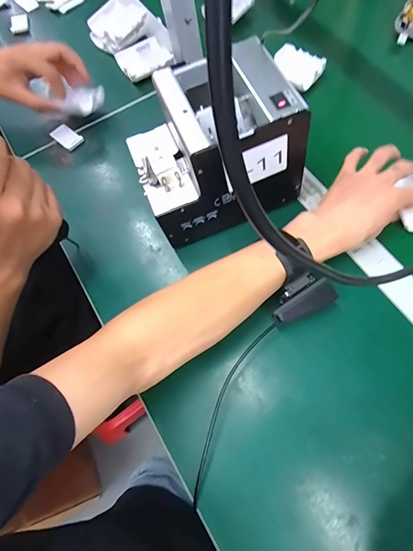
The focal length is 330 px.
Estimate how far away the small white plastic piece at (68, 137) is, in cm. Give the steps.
Edge pixels: (55, 128), (78, 146)
Physical span: about 4.6 cm
Span in pixels = sqrt((78 - 55)^2 + (146 - 128)^2) = 29 px
Depth = focal length * physical span / span in pixels = 330 * 4.6 / 29 = 52.3 cm
